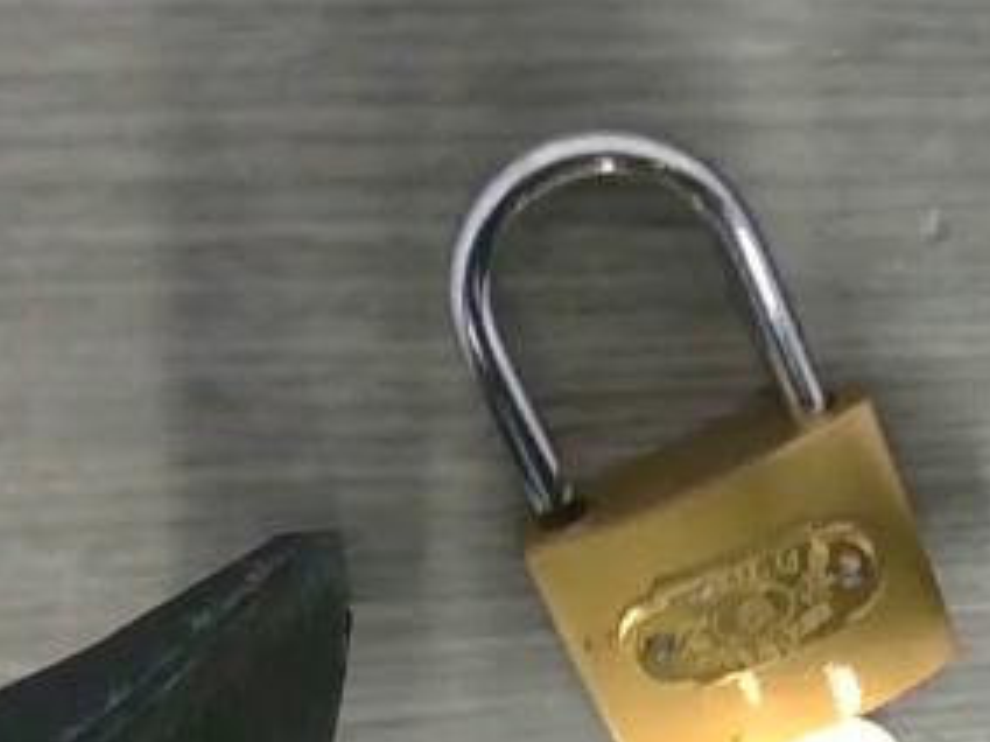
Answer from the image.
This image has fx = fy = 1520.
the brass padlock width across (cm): 3.1
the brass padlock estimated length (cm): 6.3
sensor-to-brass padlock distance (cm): 14.5
